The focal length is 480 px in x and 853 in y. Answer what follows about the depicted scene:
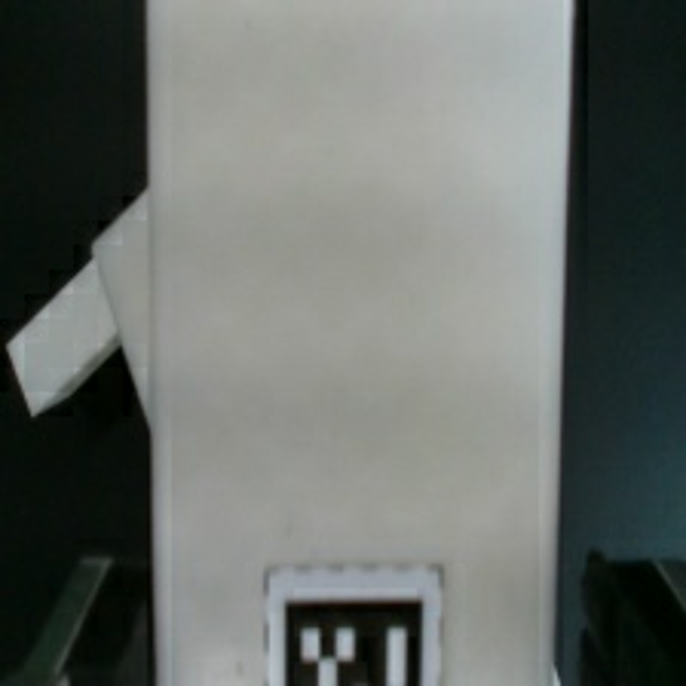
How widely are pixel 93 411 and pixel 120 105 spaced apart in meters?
0.084

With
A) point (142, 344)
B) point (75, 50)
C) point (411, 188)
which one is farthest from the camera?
point (75, 50)

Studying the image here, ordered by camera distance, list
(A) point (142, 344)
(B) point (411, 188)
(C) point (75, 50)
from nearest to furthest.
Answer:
(B) point (411, 188)
(A) point (142, 344)
(C) point (75, 50)

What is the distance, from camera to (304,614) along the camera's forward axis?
6.2 cm

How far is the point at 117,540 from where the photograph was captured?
241mm

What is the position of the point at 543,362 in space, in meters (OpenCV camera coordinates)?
(0.025, 0.002, 0.061)

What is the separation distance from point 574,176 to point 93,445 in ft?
0.805

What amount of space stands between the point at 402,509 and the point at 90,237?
21.7cm

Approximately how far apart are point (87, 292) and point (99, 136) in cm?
4.9

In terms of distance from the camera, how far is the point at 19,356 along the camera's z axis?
0.673 ft

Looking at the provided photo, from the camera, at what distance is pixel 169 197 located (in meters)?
0.058

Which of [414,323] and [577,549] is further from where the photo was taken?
[577,549]

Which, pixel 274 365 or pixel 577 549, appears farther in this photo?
pixel 577 549

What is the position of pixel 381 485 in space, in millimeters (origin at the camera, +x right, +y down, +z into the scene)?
(4, 11, 62)

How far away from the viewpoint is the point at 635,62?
0.759ft

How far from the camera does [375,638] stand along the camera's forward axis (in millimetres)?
63

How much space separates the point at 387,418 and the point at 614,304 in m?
0.218

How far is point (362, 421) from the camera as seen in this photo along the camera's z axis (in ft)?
0.200

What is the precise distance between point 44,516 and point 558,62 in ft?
0.858

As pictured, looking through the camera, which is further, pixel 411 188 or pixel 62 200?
pixel 62 200

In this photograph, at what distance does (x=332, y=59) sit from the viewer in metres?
0.058

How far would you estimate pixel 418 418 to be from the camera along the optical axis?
0.061 m

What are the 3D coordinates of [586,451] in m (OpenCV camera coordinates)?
(0.120, 0.032, 0.244)
